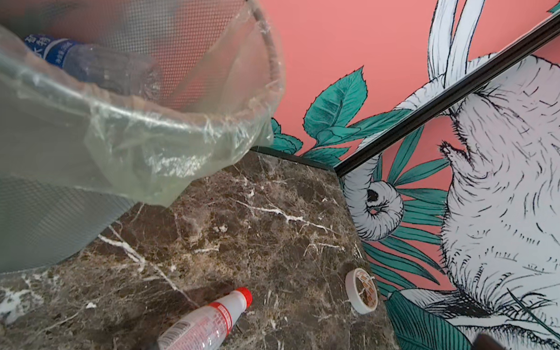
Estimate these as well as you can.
- What distance separates pixel x=454, y=184 from the camera?
(1) 123.1cm (2) 322.3cm (3) 76.1cm (4) 199.2cm
- (3)
- Which would the camera see as farther away: pixel x=223, y=218 or pixel x=157, y=270?
(1) pixel x=157, y=270 (2) pixel x=223, y=218
- (2)
- Please verify whether the lens is less than 30cm from pixel x=308, y=245.
(1) Yes (2) No
- (2)
- Not the pixel distance, the real one: how far is pixel x=308, y=245 from pixel x=514, y=221?
(1) 47.6cm (2) 87.6cm
- (1)
